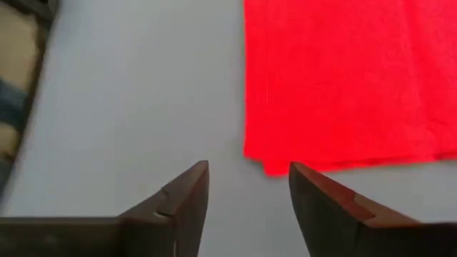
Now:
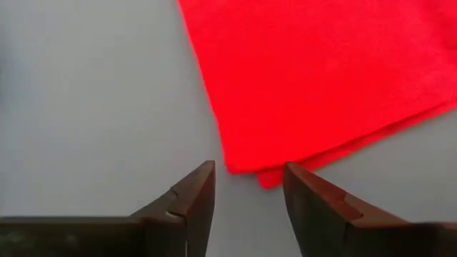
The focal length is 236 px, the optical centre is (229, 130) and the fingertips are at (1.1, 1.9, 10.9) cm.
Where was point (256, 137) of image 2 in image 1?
[276, 138]
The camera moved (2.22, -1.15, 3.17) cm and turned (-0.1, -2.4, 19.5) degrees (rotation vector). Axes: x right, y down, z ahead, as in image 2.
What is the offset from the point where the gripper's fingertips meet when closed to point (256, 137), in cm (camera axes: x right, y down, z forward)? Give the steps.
In image 1: (276, 138)
Lens distortion: small
Corrected for the turn = (276, 138) rotated by (0.1, 2.4, -19.5) degrees = (286, 120)
Shift in x = 286 − 256 = 30 px
Pixels from centre = 286 − 229 = 57 px
Depth = (focal length × move right − pixels from centre × move ahead) / shift = (236 × 2.22 − 57 × 3.17) / 30 = (523.92 − 180.69) / 30 = 343.23 / 30 = 11.4 cm
Right of the camera = (x − centre x) × depth / focal length = (256 − 229) × 11.4 / 236 = 1.3 cm
Down from the camera = (y − centre y) × depth / focal length = (137 − 130) × 11.4 / 236 = 0.3 cm
From the fingertips = (right, down, depth) − fingertips = (1.3, 0.3, 11.4) − (1.1, 1.9, 10.9) = (0.2, -1.6, 0.5) cm
Between the fingers? maybe
